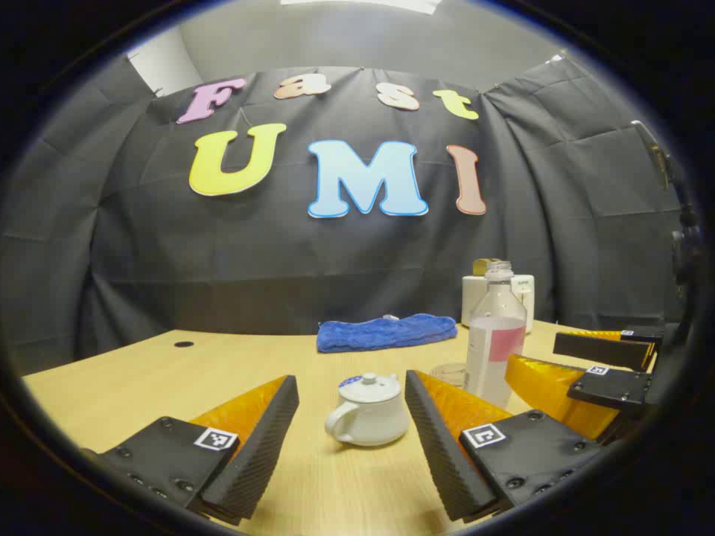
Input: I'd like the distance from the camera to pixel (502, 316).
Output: Around 19.3 cm
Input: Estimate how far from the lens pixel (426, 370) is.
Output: Around 36.5 cm
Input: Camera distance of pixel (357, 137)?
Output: Around 77.6 cm
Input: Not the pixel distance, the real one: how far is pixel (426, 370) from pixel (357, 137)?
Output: Around 87.1 cm
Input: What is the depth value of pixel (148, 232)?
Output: Around 61.6 cm
